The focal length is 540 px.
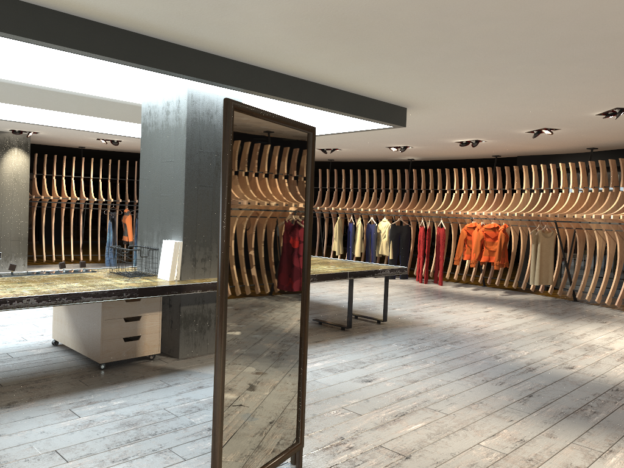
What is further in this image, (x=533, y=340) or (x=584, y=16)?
(x=533, y=340)

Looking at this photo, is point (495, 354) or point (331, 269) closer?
point (495, 354)

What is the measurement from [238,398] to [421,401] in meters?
2.13

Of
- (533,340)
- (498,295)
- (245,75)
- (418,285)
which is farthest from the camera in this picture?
(418,285)

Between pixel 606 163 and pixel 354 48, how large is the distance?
778cm

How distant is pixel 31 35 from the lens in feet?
12.2

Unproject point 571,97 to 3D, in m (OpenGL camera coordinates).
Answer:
(2.82, 1.38, -5.88)

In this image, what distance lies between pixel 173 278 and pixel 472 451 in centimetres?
296

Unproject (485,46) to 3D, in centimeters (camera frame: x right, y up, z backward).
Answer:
(136, 140, -423)

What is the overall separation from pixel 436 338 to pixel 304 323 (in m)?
3.77

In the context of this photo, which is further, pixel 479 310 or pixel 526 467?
pixel 479 310

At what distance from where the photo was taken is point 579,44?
4104mm

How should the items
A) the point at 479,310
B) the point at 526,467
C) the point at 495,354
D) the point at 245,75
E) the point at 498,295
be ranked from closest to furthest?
the point at 526,467, the point at 245,75, the point at 495,354, the point at 479,310, the point at 498,295

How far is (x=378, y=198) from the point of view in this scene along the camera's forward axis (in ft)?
68.1

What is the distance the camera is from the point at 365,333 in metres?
6.48

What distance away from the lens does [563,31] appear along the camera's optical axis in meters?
3.84

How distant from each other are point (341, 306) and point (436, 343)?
2352 mm

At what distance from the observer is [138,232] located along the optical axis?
5.66 m

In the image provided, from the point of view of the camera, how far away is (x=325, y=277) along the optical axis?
5.99 m

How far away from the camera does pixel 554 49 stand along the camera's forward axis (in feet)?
14.0

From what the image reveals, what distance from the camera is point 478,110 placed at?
6.77m

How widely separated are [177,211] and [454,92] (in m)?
3.19

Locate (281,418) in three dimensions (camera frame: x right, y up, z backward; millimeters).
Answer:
(-157, -1012, -2815)
